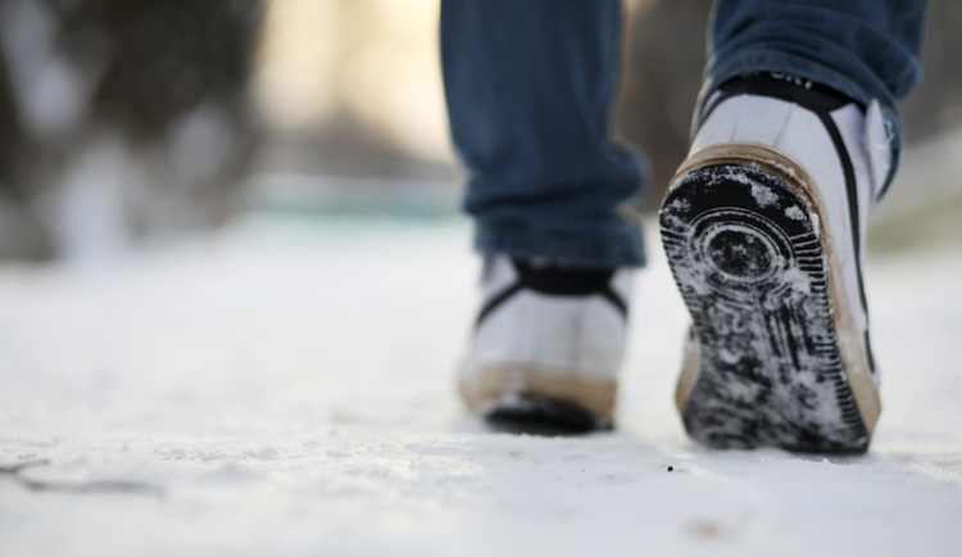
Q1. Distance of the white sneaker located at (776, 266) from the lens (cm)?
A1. 46.7 centimeters

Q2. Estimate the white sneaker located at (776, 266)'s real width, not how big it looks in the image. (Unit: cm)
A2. 10.5 centimeters

